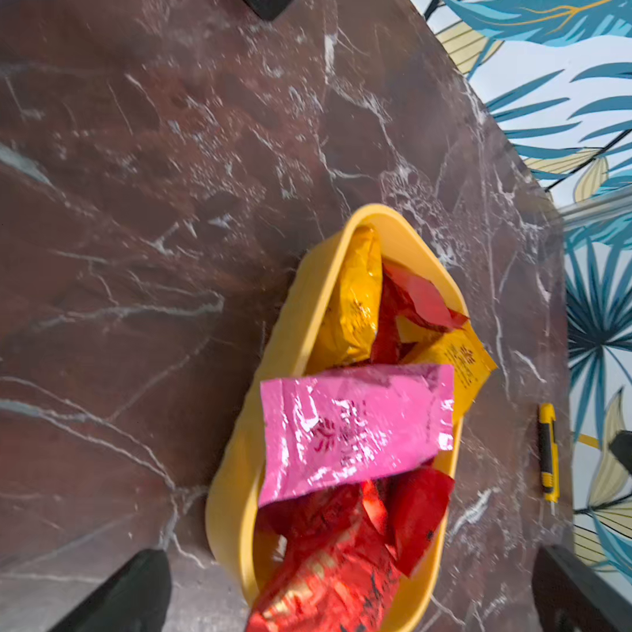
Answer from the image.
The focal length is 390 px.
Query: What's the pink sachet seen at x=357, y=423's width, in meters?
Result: 0.053 m
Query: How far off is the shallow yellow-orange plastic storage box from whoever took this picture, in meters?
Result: 0.168 m
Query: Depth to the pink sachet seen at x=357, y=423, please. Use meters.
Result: 0.187 m
